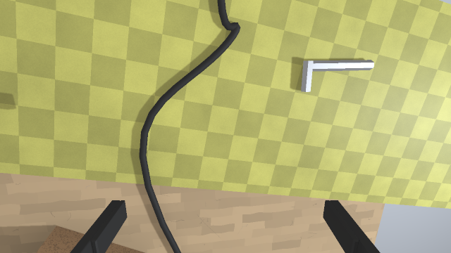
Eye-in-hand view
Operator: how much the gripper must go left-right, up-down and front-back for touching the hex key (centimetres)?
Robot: 9.6 cm right, 6.4 cm up and 11.6 cm forward, relative to the hand.
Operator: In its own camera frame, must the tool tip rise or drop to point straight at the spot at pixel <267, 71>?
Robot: Up, in the image.
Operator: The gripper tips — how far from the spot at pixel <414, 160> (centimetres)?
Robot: Looks like 26.7 cm.
